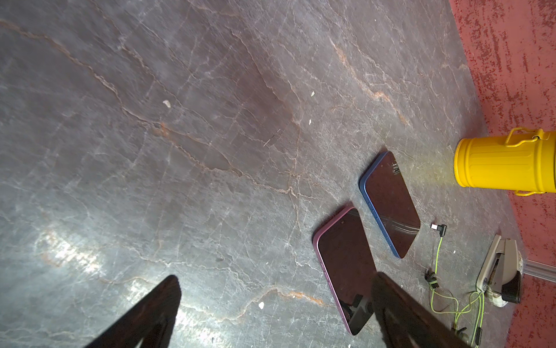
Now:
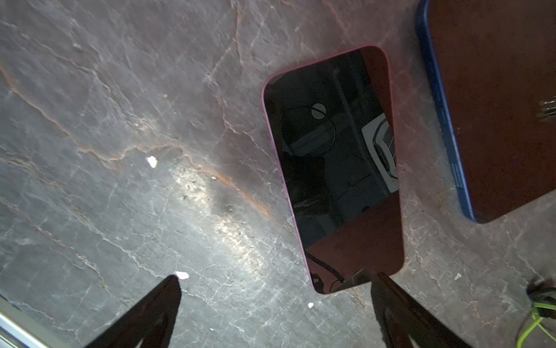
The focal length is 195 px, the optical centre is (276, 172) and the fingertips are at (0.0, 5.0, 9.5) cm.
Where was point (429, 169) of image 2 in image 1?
[378, 242]
